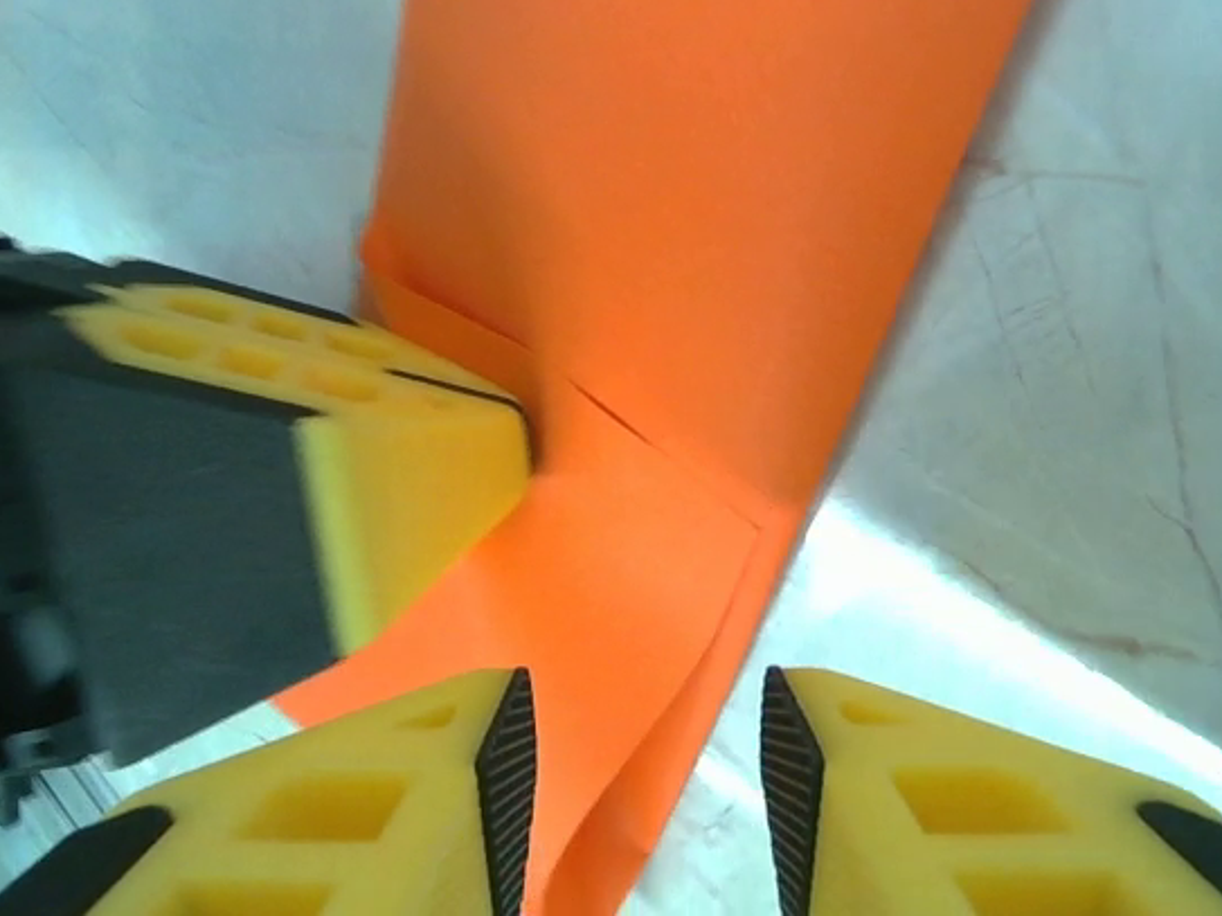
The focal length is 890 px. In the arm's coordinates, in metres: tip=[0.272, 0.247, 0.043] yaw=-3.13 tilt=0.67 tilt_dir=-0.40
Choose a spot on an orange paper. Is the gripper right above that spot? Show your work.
Orange paper: at (701, 61)
Where the gripper would land: (797, 592)
Gap right in the picture ≈ -0.014 m
Gap up in the picture ≈ 0.070 m
Picture right, in the arm's axes = (cos(yaw), sin(yaw)) = (cos(-3.13), sin(-3.13)) = (-1.000, -0.012)
Picture up, in the arm's axes = (-sin(yaw), cos(yaw)) = (0.012, -1.000)
Move = gap right * picture right + gap up * picture up = -0.014 * (-1.000, -0.012) + 0.070 * (0.012, -1.000) = (0.015, -0.070) m
New position = tip + move = (0.272, 0.247) + (0.015, -0.070) = (0.287, 0.177) m
Distance to move = sqrt(0.015^2 + (-0.070)^2) = 0.072 m
Lined up (within 0.02 m)? 0.072 >= 0.02, so no
